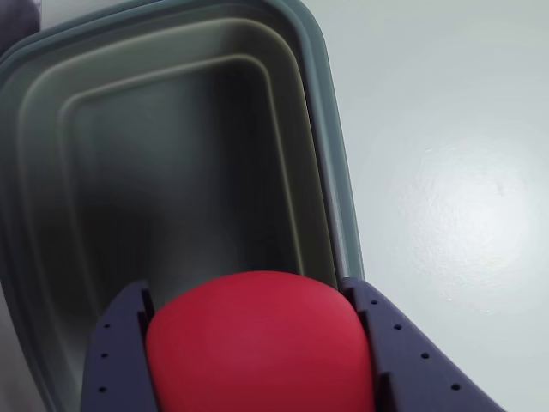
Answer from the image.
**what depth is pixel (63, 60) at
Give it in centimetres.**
Depth: 12.7 cm.

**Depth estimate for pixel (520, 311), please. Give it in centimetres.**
Roughly 20.1 cm.

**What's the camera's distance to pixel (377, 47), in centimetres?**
Maybe 19.6 cm.

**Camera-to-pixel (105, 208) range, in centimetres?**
Around 17.6 cm.

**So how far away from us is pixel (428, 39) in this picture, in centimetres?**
I'd say 19.6 cm.

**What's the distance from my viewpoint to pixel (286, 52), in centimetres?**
The depth is 13.2 cm.

